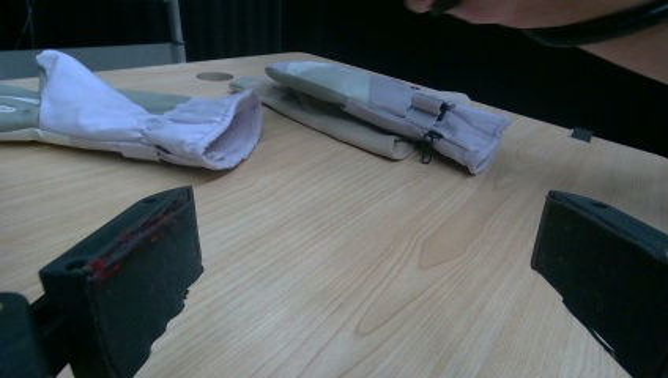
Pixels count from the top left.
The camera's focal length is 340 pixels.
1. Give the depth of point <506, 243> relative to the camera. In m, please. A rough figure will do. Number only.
0.22
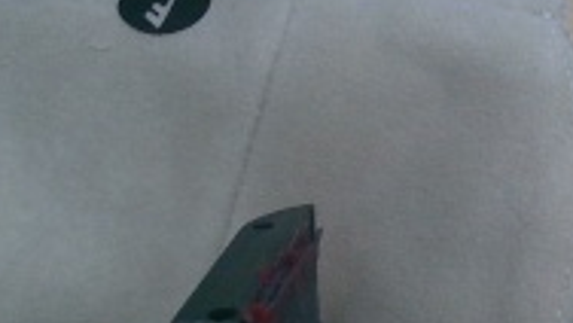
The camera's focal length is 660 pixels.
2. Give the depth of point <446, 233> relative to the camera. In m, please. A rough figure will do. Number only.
0.10
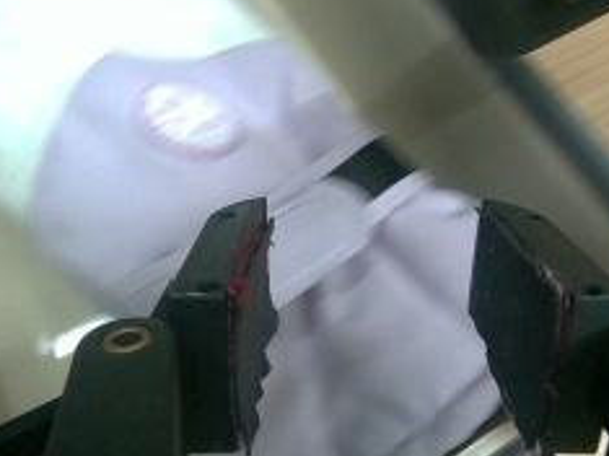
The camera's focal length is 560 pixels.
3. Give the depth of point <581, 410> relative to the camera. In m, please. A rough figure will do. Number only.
0.08
